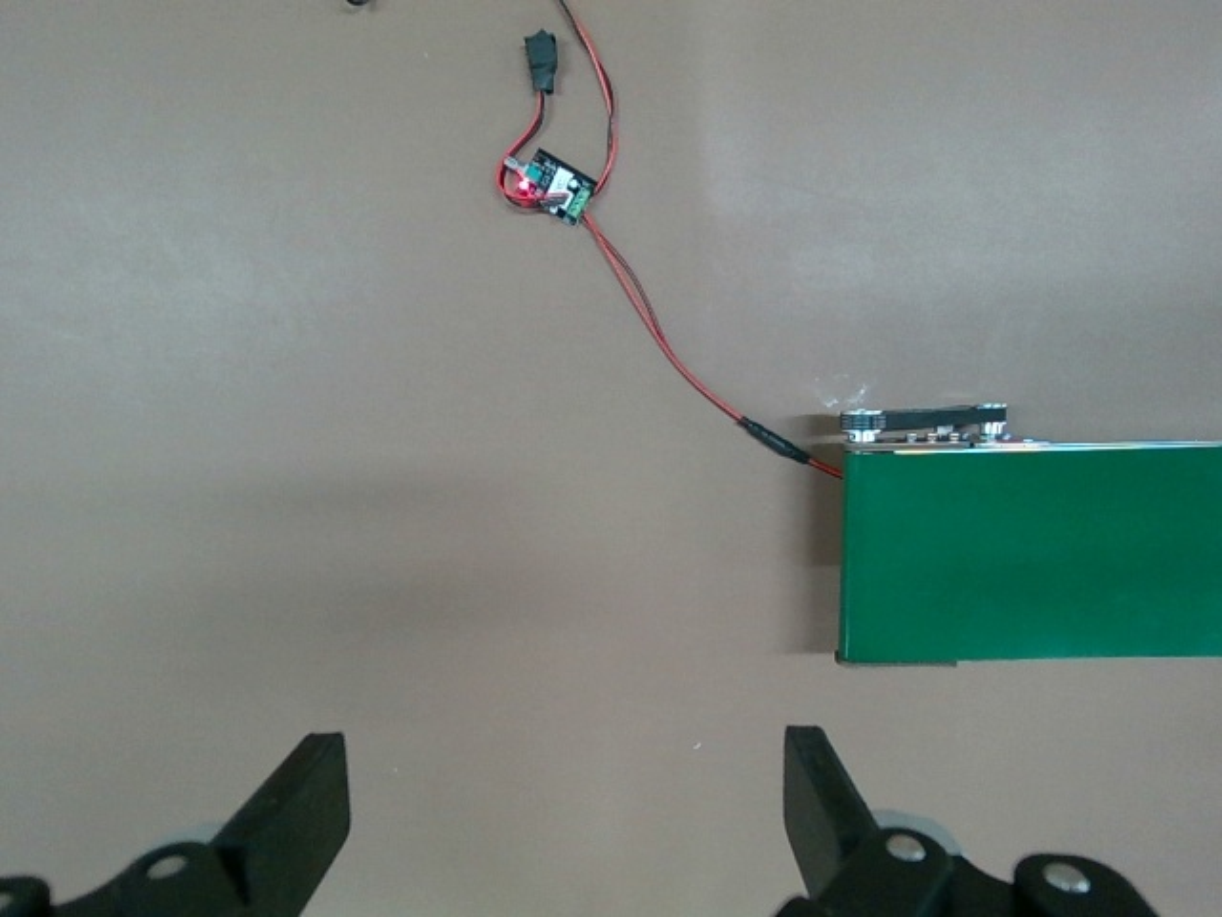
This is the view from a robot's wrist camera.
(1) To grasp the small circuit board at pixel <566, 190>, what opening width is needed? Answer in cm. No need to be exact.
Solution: 3
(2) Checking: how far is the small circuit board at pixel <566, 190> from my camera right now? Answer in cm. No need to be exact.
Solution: 53
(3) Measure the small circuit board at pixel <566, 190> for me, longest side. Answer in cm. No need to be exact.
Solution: 5
